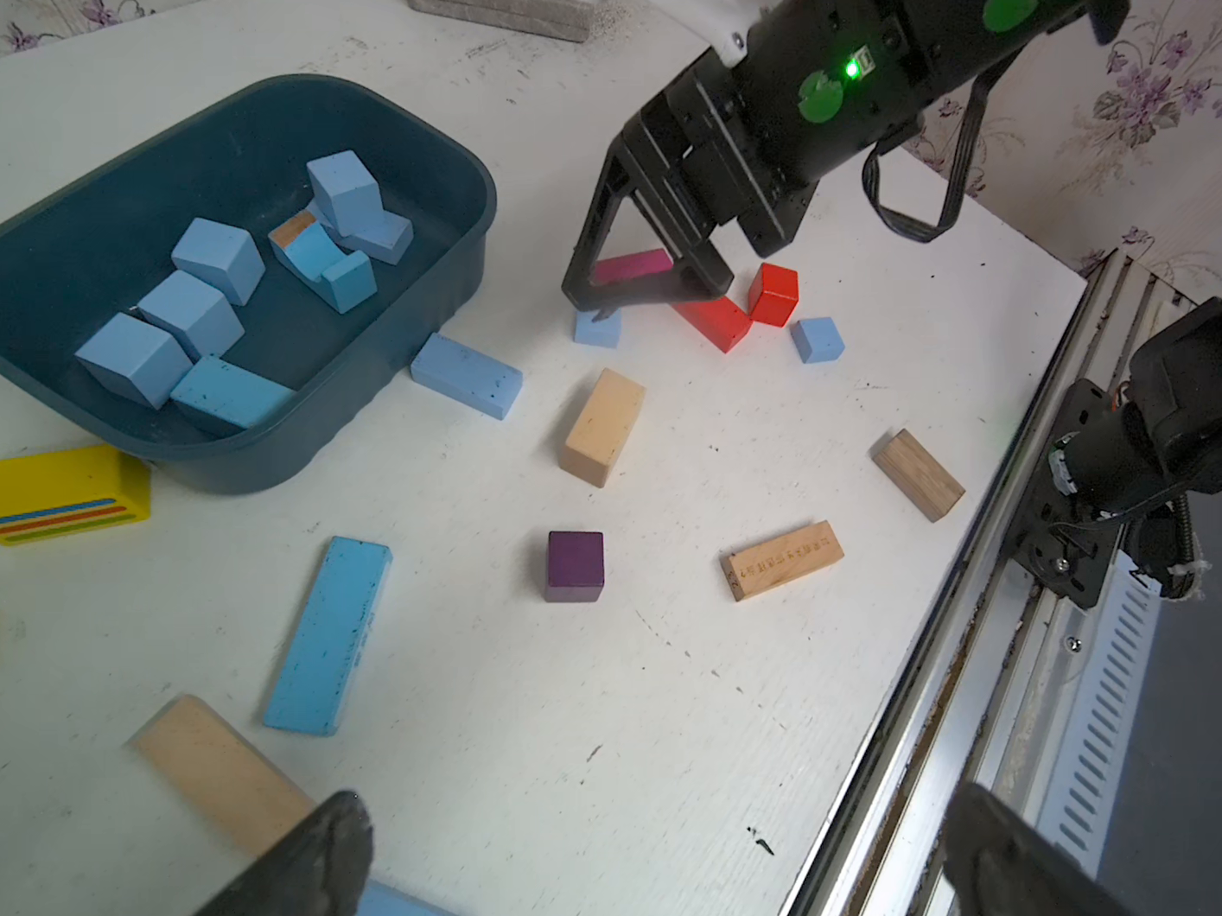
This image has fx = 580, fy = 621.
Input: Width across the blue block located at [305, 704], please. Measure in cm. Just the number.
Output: 3.2
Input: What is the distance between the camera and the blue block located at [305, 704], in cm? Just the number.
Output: 26.7
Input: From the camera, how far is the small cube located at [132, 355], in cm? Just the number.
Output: 29.6
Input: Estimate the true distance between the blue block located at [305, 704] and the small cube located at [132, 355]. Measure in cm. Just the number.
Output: 19.1
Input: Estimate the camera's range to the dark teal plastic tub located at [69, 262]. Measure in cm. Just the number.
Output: 29.8
